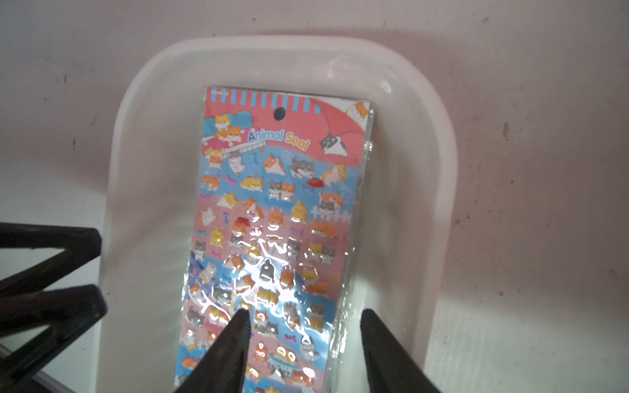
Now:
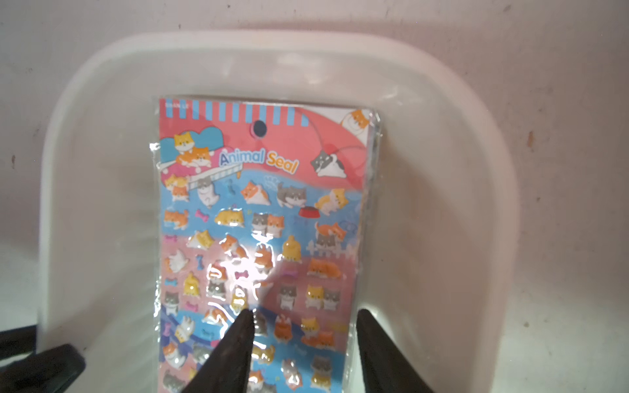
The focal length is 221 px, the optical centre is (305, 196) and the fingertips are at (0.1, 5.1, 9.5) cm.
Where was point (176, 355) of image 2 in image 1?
[199, 294]
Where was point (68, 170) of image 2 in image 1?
[134, 141]
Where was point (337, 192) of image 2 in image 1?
[339, 167]
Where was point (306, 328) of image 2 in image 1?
[306, 278]
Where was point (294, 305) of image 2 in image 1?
[298, 257]
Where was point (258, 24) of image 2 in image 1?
[278, 33]
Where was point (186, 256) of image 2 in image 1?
[215, 213]
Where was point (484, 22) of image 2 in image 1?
[466, 31]
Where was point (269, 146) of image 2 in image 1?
[288, 128]
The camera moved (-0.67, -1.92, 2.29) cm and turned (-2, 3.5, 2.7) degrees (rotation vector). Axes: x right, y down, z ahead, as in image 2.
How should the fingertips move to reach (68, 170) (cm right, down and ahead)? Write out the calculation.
Same point in image 1: (134, 141)
Lens distortion: small, but non-square pixels can throw off triangulation
Depth ≈ 9.4 cm
Right of the camera = (x - centre x) * depth / focal length = (68 - 305) * 9.4 / 221 = -10.1 cm
Down from the camera = (y - centre y) * depth / focal length = (170 - 196) * 9.4 / 221 = -1.1 cm
Offset = (right, down, depth) - fingertips = (-10.1, -1.1, 9.4) - (0.1, 5.1, 9.5) = (-10.2, -6.2, -0.1) cm
Would closing now pinch that exact spot? no
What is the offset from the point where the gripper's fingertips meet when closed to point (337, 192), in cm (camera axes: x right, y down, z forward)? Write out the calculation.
Same point in image 1: (339, 167)
Lens distortion: small
Without the rotation = (339, 167) rotated by (2, -3.5, -2.7) degrees = (324, 158)
Parallax in y = 158 - 192 = -34 px
Pixels from centre = 158 - 196 = -38 px
Depth = (focal length * move down - pixels from centre * move ahead) / parallax = (221 * (-1.92) - (-38) * 2.29) / (-34) = (-424.32 - (-87.02)) / (-34) = -337.3 / (-34) = 9.9 cm
Right of the camera = (x - centre x) * depth / focal length = (337 - 305) * 9.9 / 221 = 1.4 cm
Down from the camera = (y - centre y) * depth / focal length = (192 - 196) * 9.9 / 221 = -0.2 cm
Offset = (right, down, depth) - fingertips = (1.4, -0.2, 9.9) - (0.1, 5.1, 9.5) = (1.3, -5.3, 0.4) cm
Would closing now pinch that exact spot? no
